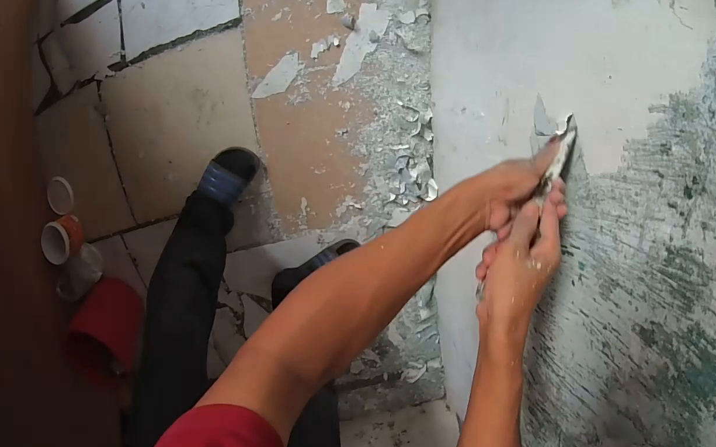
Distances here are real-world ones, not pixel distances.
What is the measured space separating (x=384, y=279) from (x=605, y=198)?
22.8 centimetres

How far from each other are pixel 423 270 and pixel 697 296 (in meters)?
0.23

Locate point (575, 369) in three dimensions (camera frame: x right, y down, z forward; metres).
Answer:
(0.273, 0.190, 0.372)

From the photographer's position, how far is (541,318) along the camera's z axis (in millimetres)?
451

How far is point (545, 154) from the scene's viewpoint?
33.1 cm

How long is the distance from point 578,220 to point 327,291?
27.7cm

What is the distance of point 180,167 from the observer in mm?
789

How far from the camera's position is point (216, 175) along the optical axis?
2.562 feet

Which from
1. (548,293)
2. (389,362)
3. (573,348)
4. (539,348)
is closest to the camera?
(573,348)

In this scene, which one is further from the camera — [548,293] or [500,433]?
[548,293]

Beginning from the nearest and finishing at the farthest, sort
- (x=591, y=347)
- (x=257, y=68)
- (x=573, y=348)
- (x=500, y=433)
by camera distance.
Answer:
(x=500, y=433) < (x=591, y=347) < (x=573, y=348) < (x=257, y=68)

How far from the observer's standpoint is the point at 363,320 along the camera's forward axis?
270mm

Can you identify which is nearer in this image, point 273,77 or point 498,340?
point 498,340

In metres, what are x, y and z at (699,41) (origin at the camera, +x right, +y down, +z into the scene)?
(0.224, -0.139, 0.139)

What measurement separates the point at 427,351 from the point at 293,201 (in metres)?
0.73

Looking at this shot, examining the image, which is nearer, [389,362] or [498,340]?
[498,340]

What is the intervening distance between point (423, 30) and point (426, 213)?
1.951 ft

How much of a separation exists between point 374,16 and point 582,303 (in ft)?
2.25

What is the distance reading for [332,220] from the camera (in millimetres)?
917

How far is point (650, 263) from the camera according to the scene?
9.22 inches

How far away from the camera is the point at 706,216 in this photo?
0.547 ft

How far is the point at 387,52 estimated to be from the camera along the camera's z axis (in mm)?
730

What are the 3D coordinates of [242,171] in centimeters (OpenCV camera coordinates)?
(-27.3, -12.0, 80.5)
